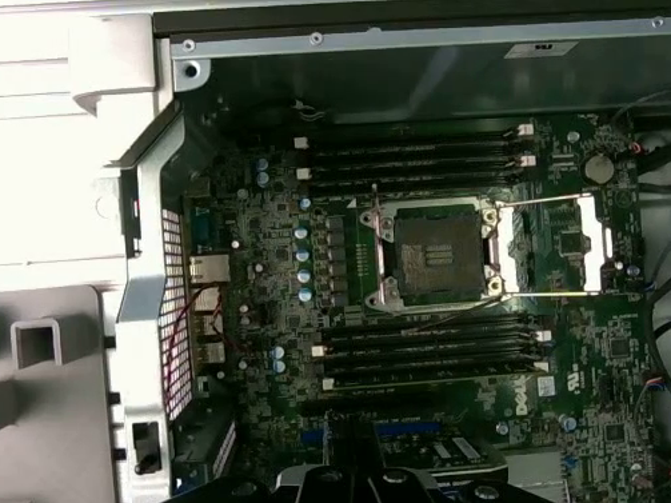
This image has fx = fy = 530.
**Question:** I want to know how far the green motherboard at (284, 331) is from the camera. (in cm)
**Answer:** The green motherboard at (284, 331) sits about 35.2cm away.

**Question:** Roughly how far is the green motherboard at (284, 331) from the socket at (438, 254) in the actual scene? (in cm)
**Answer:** 11.5cm

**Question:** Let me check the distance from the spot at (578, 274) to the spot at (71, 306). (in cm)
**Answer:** Around 35.1cm, point to point.

